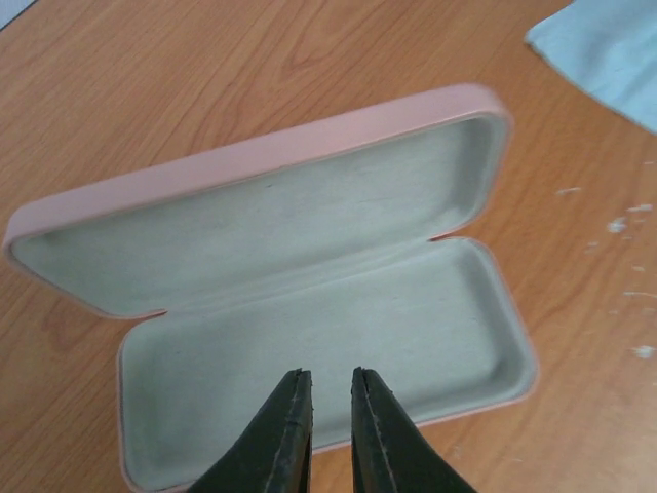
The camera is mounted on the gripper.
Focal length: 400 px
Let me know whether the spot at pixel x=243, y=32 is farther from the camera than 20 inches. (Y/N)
N
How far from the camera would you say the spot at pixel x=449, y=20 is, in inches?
9.3 inches
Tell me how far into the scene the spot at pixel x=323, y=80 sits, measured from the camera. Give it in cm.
22.9 centimeters
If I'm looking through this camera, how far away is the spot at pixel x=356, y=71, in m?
0.229 meters
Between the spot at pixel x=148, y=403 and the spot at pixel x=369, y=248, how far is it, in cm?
11.9 centimeters
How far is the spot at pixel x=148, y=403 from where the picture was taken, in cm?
17.5 centimeters
